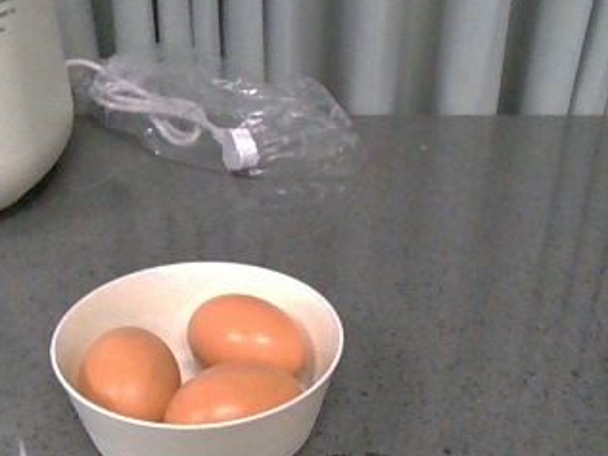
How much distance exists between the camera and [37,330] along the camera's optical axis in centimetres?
39.1

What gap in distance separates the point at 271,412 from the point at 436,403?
0.11 meters

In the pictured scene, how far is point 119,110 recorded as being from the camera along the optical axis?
656 millimetres

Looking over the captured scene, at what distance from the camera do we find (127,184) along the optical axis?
566mm

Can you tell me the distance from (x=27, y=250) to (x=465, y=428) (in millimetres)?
289

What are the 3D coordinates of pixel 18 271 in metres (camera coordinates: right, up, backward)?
(-0.170, -0.026, -0.447)

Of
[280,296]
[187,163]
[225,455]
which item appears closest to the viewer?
[225,455]

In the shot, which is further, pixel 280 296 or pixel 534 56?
pixel 534 56

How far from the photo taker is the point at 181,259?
0.47 metres

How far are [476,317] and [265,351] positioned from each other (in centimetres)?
14.5

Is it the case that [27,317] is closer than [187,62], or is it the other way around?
[27,317]

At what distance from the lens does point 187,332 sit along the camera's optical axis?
35.4cm

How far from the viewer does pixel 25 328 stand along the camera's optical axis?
39.1 cm

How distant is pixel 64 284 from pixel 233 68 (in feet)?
1.10

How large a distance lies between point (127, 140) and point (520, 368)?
1.317 ft

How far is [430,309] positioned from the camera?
16.52 inches

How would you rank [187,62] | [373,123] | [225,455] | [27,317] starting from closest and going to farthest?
[225,455] < [27,317] < [187,62] < [373,123]

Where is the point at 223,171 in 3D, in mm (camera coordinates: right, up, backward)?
(-62, 42, -593)

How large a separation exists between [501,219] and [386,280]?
0.407 ft

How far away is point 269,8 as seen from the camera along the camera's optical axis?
27.02 inches

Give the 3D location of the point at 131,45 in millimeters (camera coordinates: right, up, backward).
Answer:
(-154, 161, -692)

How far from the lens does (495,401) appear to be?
34.8 centimetres
